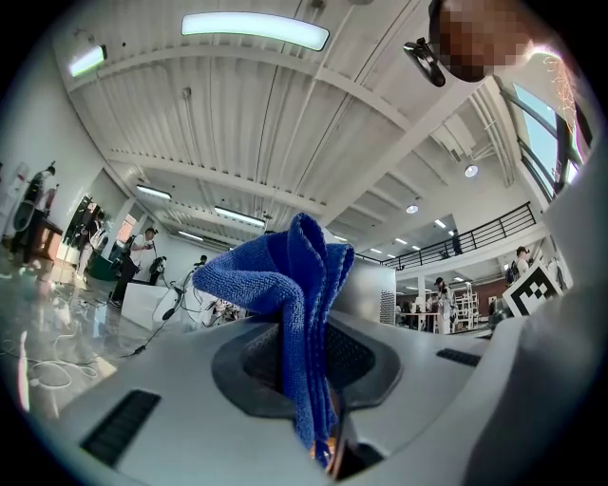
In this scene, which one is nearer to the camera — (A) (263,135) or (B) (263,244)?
(B) (263,244)

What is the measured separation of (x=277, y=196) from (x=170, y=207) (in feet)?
12.742

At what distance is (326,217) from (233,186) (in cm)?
186.6

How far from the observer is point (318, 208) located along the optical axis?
2792 millimetres

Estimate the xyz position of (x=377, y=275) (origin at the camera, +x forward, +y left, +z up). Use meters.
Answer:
(0.361, -0.203, -0.097)

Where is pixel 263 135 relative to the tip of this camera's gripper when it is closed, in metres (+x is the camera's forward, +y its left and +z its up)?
(1.525, 0.540, 1.465)

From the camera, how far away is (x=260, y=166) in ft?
7.044

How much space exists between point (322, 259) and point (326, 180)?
2.417 meters

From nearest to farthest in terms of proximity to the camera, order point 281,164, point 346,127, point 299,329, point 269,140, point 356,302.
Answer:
point 299,329 → point 356,302 → point 346,127 → point 269,140 → point 281,164

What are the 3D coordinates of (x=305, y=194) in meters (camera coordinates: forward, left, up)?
(2.626, -0.038, 0.873)

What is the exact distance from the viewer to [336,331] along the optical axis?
7.6cm

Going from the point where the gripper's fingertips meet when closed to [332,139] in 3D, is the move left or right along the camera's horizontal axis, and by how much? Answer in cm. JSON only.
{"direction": "right", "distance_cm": 36.7}

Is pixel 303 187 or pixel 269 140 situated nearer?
pixel 269 140

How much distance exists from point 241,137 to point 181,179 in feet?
6.758

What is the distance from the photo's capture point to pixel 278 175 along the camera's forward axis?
2279 millimetres

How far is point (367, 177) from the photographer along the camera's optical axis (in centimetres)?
173.2

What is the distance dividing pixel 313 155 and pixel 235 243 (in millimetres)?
4131

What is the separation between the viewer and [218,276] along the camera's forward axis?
3.35 inches

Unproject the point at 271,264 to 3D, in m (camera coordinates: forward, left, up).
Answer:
(0.104, 0.024, -0.018)

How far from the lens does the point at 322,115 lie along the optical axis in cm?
132.1

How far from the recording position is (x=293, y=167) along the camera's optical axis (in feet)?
6.918

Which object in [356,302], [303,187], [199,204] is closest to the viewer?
[356,302]

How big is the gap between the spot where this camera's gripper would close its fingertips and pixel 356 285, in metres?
0.260

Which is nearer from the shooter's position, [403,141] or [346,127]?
[403,141]

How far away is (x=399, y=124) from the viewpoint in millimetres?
1084

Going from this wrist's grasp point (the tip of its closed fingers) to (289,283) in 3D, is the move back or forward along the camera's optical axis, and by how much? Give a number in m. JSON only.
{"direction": "back", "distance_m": 0.021}

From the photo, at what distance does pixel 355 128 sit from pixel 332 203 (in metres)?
1.334
